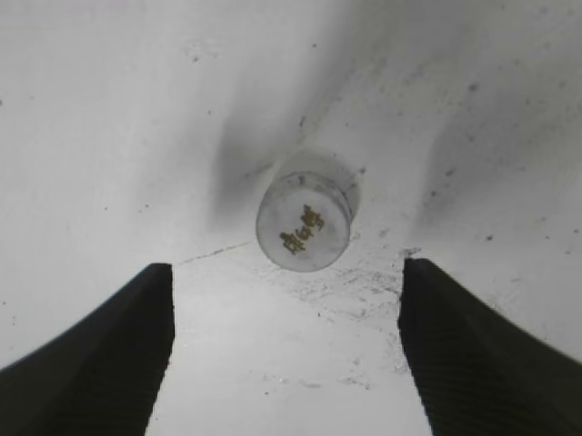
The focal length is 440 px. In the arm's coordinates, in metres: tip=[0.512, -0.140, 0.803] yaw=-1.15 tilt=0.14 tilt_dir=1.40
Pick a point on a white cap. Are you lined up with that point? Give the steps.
White cap: at (305, 222)
Where the gripper would land: (296, 256)
Offset right in the picture ≈ 0.003 m
Offset up in the picture ≈ 0.012 m
Picture right, in the arm's axes = (cos(yaw), sin(yaw)) = (cos(-1.15), sin(-1.15)) = (0.408, -0.913)
Picture up, in the arm's axes = (-sin(yaw), cos(yaw)) = (0.913, 0.408)
Move = offset right · picture right + offset up · picture up = 0.003 · (0.408, -0.913) + 0.012 · (0.913, 0.408) = (0.012, 0.002) m
Target = tip + move = (0.512, -0.140) + (0.012, 0.002) = (0.524, -0.138) m
Length of the move = √(0.012² + 0.002²) = 0.012 m
Lined up (within 0.02 m)? 0.012 < 0.02, so yes
